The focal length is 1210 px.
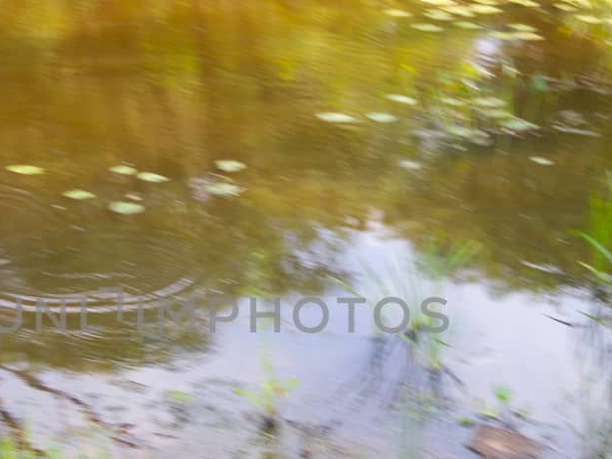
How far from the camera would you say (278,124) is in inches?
250

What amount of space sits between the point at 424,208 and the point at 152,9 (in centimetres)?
389

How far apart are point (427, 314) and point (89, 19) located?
14.9ft

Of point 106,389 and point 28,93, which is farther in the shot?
point 28,93

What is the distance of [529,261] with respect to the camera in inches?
195

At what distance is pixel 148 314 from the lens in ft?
14.1

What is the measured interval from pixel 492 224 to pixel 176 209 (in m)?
1.36

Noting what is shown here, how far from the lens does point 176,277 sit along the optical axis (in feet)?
15.0

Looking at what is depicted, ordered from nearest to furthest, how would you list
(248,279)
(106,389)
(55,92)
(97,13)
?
(106,389) → (248,279) → (55,92) → (97,13)

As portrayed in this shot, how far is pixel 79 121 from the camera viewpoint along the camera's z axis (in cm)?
618

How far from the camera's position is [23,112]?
6244 millimetres

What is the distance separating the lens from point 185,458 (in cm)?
345

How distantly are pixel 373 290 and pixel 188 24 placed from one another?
4.16 m

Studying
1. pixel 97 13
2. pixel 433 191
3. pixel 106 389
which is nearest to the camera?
pixel 106 389

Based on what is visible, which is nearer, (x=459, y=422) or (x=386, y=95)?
(x=459, y=422)

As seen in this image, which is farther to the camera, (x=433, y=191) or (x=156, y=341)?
(x=433, y=191)

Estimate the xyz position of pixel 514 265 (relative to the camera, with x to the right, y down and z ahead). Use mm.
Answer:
(826, 148, 4908)

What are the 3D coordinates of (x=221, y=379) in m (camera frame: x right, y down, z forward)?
(-0.28, 0.49, 3.91)

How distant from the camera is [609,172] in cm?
584

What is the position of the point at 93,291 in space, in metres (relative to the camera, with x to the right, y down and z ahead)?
(-0.79, 0.23, 4.44)

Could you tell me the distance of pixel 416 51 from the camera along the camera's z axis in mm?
7889

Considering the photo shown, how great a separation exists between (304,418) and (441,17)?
18.3 feet

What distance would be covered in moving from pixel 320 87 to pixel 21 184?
221 cm
